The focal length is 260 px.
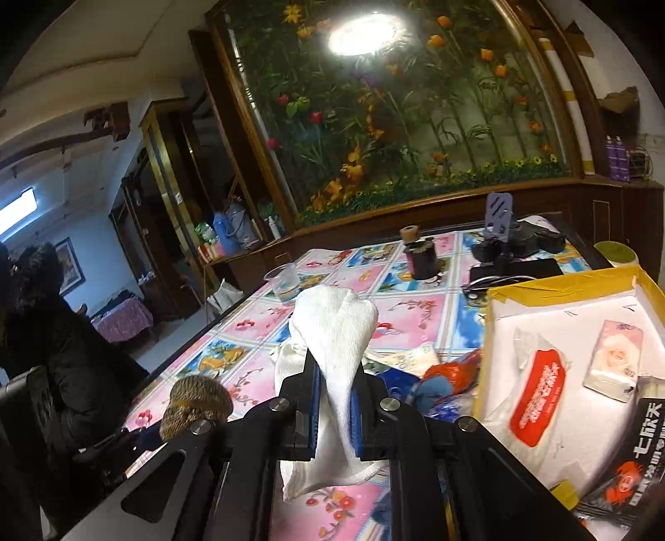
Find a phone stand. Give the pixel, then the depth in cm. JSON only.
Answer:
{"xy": [498, 217], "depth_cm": 34.1}

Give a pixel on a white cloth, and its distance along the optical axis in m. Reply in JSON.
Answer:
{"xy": [332, 328], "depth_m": 0.113}

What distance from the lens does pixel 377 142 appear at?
1.222 meters

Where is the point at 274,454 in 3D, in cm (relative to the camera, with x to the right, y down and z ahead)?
(-1.5, 4.6, 5.9)

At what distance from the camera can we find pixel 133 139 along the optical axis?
211.0 cm

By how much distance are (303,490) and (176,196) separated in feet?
8.612

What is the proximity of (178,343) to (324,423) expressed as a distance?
10.584ft

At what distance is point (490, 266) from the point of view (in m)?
0.370

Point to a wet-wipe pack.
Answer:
[536, 395]

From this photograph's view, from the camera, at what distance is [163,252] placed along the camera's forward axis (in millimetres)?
3334

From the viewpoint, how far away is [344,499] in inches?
5.96

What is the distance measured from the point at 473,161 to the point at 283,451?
1440 millimetres

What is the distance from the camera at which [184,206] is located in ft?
6.754

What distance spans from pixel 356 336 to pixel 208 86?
86.44 inches

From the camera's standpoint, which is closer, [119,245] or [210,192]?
[210,192]

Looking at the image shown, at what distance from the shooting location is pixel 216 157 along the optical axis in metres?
2.118

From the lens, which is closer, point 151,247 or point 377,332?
point 377,332

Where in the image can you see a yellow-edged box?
[494, 316]

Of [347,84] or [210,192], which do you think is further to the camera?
[210,192]

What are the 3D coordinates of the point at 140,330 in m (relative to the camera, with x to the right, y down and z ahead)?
(-2.738, 0.624, 2.960)

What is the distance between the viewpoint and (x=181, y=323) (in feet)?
11.085
